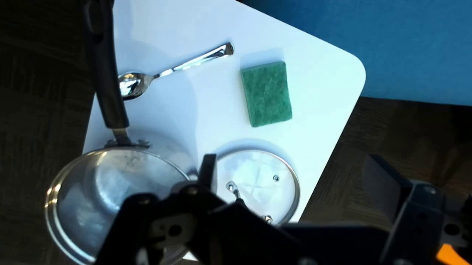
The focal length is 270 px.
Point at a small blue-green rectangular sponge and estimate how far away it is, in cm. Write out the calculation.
Pixel: (267, 94)
Edges: (262, 64), (273, 123)
Size in the image = √((273 - 262)² + (123 - 64)²) = 60 px
True size ≈ 8.7 cm
Distance = focal length × true size / size in the image = 270 × 8.7 / 60 = 39.1 cm
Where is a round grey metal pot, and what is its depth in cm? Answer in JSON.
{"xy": [107, 191], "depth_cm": 37.5}
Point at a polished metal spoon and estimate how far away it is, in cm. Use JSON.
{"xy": [184, 65], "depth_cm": 35.8}
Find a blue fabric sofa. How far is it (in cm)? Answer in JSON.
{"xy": [416, 48], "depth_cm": 56.3}
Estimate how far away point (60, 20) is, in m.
0.85
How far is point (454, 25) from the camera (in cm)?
55.1
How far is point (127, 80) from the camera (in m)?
0.34
